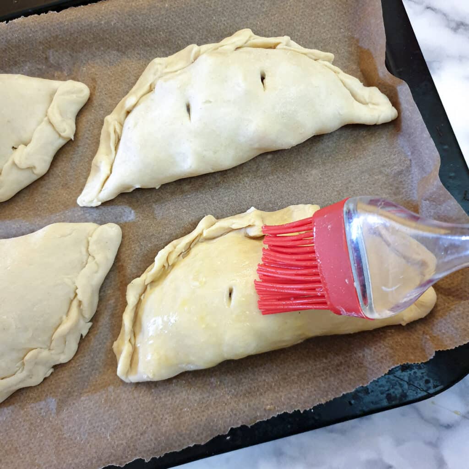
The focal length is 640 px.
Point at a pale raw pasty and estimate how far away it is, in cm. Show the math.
Location: (219, 303)
Edge pixels: (122, 319), (432, 289)
Apparent size = sqrt((432 - 122)^2 + (319 - 289)^2) = 311 px
Actual size: about 16.1 cm
Distance = focal length * actual size / apparent size = 640 * 16.1 / 311 = 33.1 cm
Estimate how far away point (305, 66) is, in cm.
35.5
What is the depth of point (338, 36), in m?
0.378
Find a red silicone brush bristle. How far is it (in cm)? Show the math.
Location: (290, 269)
Edge pixels: (288, 311), (291, 222)
Apparent size = sqrt((291 - 288)^2 + (311 - 222)^2) = 89 px
Actual size: about 4.2 cm
Distance = focal length * actual size / apparent size = 640 * 4.2 / 89 = 30.2 cm
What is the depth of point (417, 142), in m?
0.354
